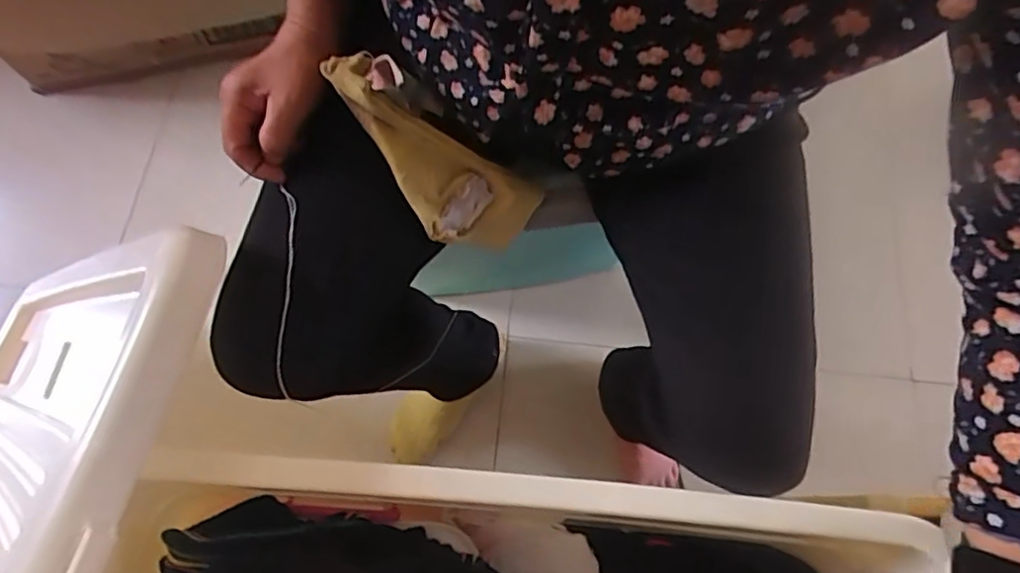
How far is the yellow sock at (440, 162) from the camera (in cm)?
48.2
